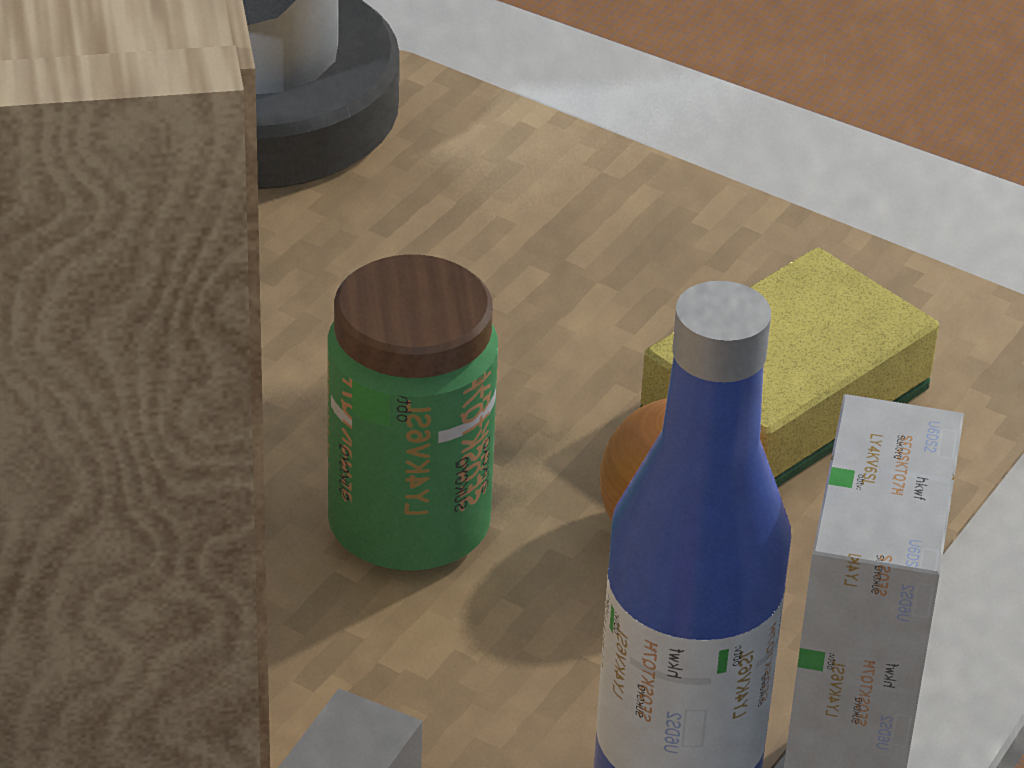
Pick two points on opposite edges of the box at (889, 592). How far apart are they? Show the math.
Physical span ≈ 4.1 cm
Edge pixels: (809, 580), (935, 599)
Apparent span = √((935 − 809)² + (599 − 580)²) = 127 px
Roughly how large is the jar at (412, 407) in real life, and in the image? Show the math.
Physical span ≈ 12.4 cm
Edge pixels: (412, 255), (412, 570)
Apparent span = 570 − 255 = 315 px
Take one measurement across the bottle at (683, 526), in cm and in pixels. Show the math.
Physical span ≈ 5.9 cm
Edge pixels: (612, 520), (790, 535)
Apparent span = √((790 − 612)² + (535 − 520)²) = 179 px
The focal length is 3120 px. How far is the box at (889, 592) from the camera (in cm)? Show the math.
Distance from the camera = focal length × physical span ÷ apparent span = 3120 × 4.1 ÷ 127 = 100.7 cm
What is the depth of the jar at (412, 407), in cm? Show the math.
Distance from the camera = focal length × physical span ÷ apparent span = 3120 × 12.4 ÷ 315 = 122.8 cm
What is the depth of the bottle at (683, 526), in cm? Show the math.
Distance from the camera = focal length × physical span ÷ apparent span = 3120 × 5.9 ÷ 179 = 102.8 cm
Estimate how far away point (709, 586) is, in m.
1.019
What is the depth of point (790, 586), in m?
1.222
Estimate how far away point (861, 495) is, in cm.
101.4
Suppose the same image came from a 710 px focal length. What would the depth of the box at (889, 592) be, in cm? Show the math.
Distance from the camera = focal length × physical span ÷ apparent span = 710 × 4.1 ÷ 127 = 22.9 cm
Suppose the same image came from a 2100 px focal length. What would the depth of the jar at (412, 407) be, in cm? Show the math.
Distance from the camera = focal length × physical span ÷ apparent span = 2100 × 12.4 ÷ 315 = 82.7 cm
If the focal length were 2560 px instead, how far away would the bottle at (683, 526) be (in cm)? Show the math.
Distance from the camera = focal length × physical span ÷ apparent span = 2560 × 5.9 ÷ 179 = 84.4 cm
